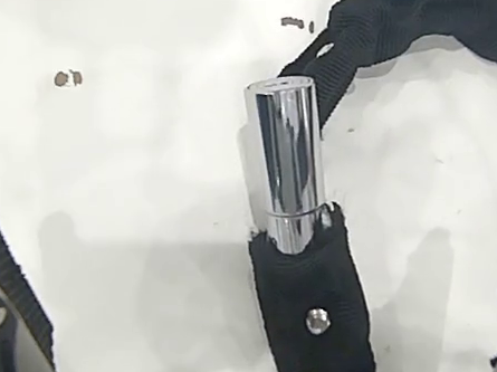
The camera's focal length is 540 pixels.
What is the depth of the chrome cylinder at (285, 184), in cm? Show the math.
Real size ≈ 4.8 cm
Edge pixels: (278, 78), (291, 253)
Size in the image = √((291 - 278)² + (253 - 78)²) = 175 px
Distance = focal length × real size / size in the image = 540 × 4.8 / 175 = 14.8 cm
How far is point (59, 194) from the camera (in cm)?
17.1
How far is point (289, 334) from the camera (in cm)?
15.0
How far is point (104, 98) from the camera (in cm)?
17.9
